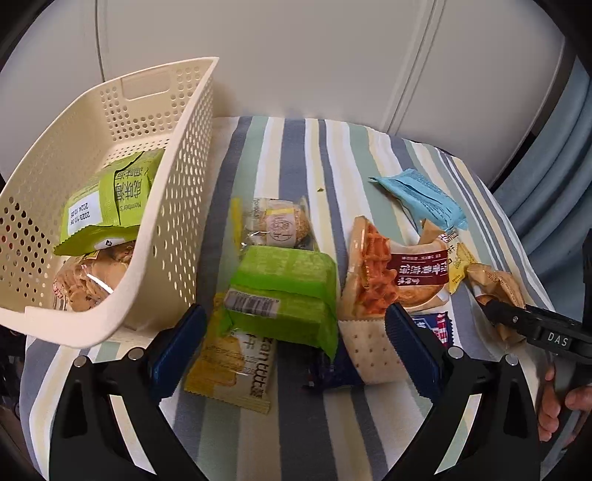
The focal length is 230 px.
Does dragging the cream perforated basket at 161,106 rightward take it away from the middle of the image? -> no
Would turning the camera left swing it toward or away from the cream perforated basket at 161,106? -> toward
